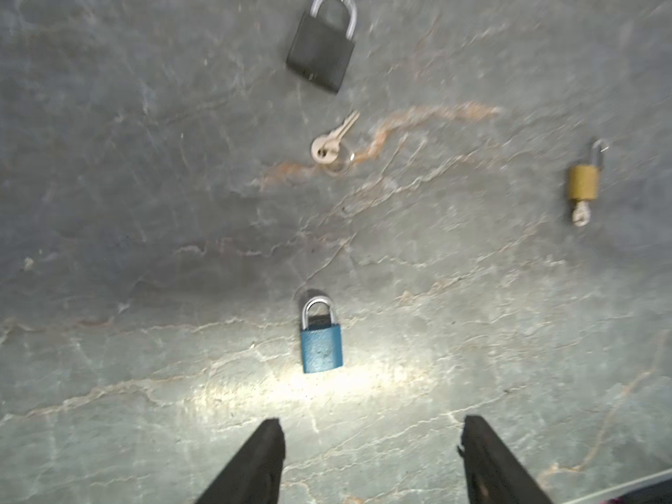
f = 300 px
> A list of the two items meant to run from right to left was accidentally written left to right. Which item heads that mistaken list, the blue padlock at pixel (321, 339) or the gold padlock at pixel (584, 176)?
The blue padlock.
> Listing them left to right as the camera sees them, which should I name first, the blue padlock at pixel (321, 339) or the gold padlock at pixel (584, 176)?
The blue padlock.
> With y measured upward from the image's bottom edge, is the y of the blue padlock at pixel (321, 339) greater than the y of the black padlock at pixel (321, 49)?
No.
